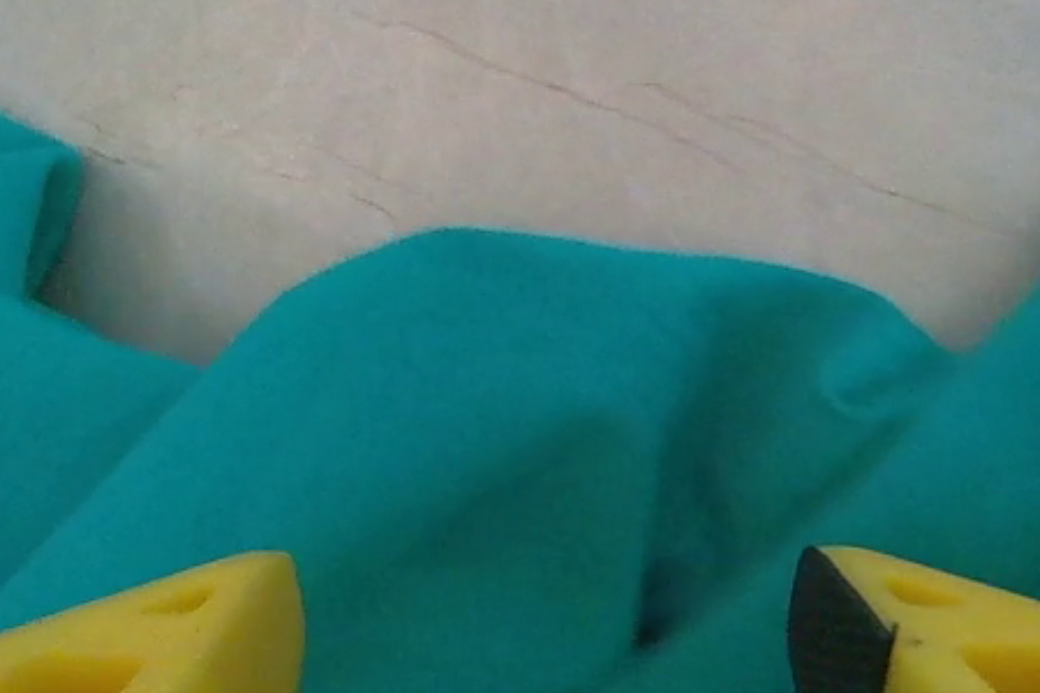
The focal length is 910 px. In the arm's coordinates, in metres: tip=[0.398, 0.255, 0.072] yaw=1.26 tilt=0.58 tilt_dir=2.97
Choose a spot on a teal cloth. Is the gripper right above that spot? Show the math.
Teal cloth: at (546, 463)
Going straight down, the gripper lands at: (564, 549)
Gap right in the picture ≈ -0.003 m
Gap up in the picture ≈ 0.012 m
Picture right, in the arm's axes = (cos(yaw), sin(yaw)) = (cos(1.26), sin(1.26)) = (0.306, 0.952)
Picture up, in the arm's axes = (-sin(yaw), cos(yaw)) = (-0.952, 0.306)
Move = gap right * picture right + gap up * picture up = -0.003 * (0.306, 0.952) + 0.012 * (-0.952, 0.306) = (-0.012, 0.001) m
New position = tip + move = (0.398, 0.255) + (-0.012, 0.001) = (0.386, 0.256) m
Length of the move = sqrt((-0.012)^2 + 0.001^2) = 0.012 m
Lined up (within 0.02 m)? 0.012 < 0.02, so yes
